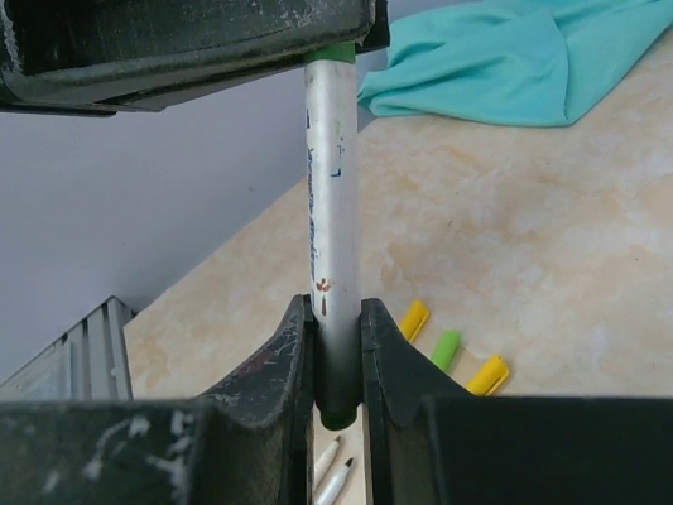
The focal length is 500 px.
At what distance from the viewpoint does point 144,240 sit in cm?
59.6

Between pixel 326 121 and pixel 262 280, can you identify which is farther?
pixel 262 280

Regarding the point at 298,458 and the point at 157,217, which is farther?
the point at 157,217

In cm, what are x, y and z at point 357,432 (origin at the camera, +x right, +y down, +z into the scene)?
(1.4, 11.7, 32.4)

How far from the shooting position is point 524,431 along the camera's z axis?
0.03m

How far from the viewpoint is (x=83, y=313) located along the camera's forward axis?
0.61m

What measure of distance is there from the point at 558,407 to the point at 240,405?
51mm

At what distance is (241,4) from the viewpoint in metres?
0.11

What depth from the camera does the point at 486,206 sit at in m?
0.39

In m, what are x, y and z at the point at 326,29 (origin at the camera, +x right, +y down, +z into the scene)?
(-0.002, -0.049, 0.107)

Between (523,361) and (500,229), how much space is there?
0.11m

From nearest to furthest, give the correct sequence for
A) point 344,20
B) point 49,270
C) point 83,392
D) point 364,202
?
1. point 344,20
2. point 364,202
3. point 83,392
4. point 49,270

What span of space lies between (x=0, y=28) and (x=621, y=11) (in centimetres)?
48.3

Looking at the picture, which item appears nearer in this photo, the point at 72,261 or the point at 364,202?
the point at 364,202

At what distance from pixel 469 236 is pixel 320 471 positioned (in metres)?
0.20

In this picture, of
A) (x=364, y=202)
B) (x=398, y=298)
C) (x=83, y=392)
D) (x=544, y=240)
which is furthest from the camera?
(x=83, y=392)

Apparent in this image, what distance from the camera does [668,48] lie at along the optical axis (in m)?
0.40

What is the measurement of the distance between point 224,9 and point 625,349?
27.0 centimetres

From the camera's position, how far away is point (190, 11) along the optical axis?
11.2cm

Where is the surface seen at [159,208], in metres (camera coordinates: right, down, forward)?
(-0.206, -0.051, 0.586)

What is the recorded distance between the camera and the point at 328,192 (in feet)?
0.40

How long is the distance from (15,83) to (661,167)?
0.37 m

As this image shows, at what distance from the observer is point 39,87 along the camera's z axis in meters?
0.11
